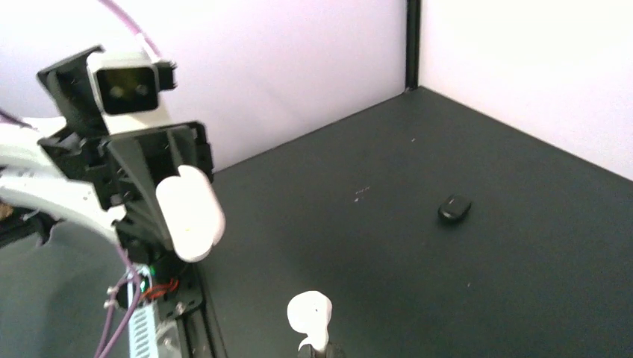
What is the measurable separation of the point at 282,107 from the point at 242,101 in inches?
4.16

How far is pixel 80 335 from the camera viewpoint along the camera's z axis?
503mm

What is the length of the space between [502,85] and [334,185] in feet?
1.42

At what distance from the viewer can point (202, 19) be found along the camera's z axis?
646 mm

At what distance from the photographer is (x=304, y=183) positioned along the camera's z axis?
68.8 cm

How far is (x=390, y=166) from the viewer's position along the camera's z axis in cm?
68.3

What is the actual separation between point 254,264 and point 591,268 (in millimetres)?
500

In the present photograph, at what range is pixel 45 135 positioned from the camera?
37.5cm

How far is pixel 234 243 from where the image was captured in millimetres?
595

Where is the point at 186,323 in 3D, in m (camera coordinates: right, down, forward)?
(-0.192, 0.219, 0.491)

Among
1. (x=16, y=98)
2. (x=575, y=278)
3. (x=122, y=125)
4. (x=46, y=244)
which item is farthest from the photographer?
(x=46, y=244)

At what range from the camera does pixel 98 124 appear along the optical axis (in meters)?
0.31

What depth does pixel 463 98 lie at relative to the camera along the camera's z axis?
82.3 centimetres

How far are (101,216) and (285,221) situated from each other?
298 mm

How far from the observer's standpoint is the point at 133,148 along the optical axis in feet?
0.82

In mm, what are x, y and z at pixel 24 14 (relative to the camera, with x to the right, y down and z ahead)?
(-485, -279, 539)

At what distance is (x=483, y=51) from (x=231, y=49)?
1.827ft

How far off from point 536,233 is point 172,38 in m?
0.74

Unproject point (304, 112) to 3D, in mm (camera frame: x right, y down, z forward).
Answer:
(-23, -180, 868)

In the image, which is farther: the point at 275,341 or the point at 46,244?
the point at 46,244

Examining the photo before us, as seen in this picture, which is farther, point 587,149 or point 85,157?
point 587,149

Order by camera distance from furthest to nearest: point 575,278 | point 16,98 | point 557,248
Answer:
point 16,98, point 557,248, point 575,278

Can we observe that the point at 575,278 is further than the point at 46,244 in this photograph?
No
